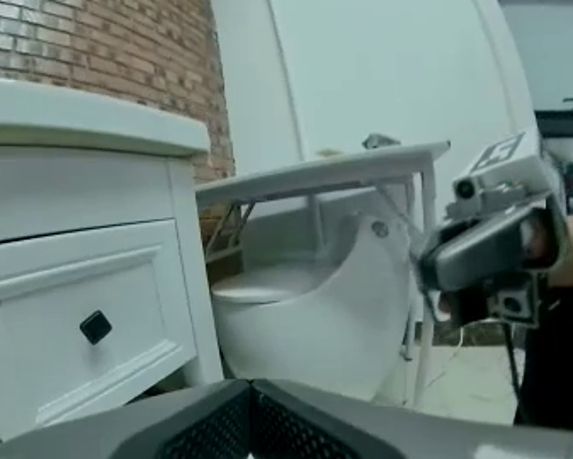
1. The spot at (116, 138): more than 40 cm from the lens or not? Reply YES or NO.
NO
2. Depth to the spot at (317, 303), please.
63.8 cm
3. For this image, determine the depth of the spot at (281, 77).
118.4 cm
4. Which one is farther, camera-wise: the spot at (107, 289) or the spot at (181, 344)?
The spot at (181, 344)
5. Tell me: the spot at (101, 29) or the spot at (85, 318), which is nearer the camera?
The spot at (85, 318)
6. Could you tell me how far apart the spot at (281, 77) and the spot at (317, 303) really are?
108.9 cm
